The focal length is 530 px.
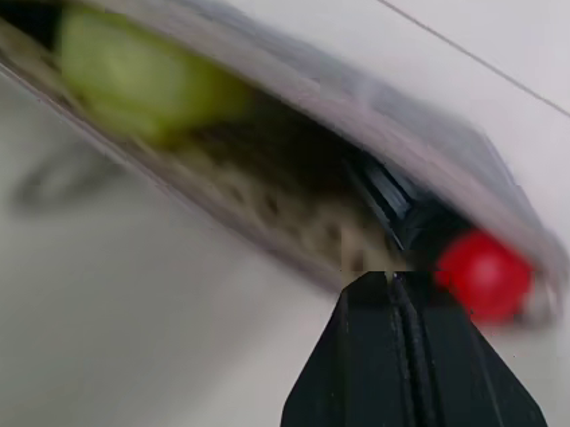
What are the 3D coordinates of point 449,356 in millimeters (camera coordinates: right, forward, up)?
(21, 66, -18)

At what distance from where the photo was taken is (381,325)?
72 millimetres

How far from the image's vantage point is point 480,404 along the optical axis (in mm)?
60

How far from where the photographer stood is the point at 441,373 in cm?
6.3

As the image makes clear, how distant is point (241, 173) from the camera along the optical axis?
0.14 metres

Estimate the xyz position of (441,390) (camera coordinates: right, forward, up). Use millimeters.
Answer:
(19, 61, -21)

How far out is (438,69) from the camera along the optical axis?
0.24m

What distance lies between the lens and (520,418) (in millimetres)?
59

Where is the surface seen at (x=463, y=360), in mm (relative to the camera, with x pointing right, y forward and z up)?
(23, 65, -19)

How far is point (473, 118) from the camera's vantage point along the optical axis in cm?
22.4

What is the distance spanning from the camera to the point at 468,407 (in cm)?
5.9

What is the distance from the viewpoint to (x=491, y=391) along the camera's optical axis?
6.2 centimetres

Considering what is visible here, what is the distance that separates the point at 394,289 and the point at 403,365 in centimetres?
1.7
